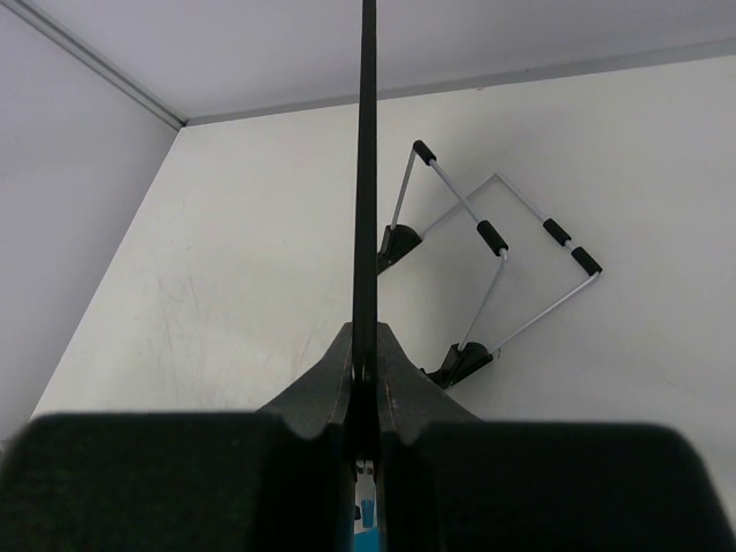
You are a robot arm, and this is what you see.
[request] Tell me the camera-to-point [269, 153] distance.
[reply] 70.6 centimeters.
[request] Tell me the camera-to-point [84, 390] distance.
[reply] 74.1 centimeters.
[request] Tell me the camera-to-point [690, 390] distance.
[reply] 29.4 centimeters.
